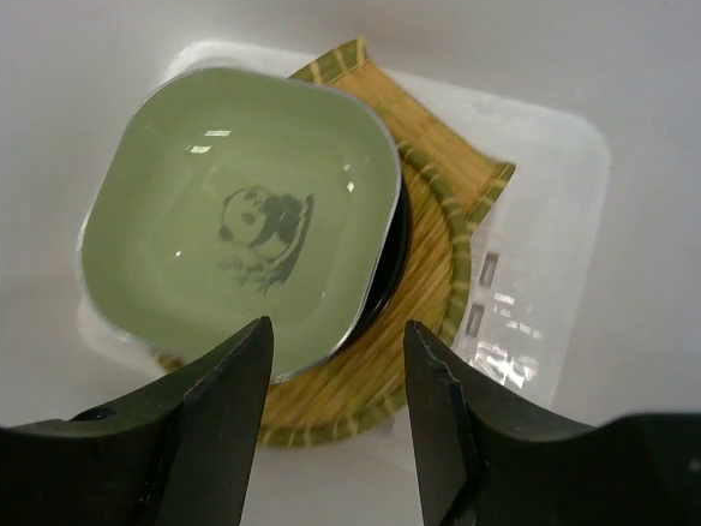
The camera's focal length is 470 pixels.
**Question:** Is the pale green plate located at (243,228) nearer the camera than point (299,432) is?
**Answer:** no

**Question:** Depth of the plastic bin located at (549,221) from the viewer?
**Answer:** 27.7 cm

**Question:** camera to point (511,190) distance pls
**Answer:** 28.3 cm

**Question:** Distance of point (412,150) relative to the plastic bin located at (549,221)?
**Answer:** 9.5 cm

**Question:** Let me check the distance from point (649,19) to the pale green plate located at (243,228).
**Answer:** 21.2 cm

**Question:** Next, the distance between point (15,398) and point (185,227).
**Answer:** 11.6 cm

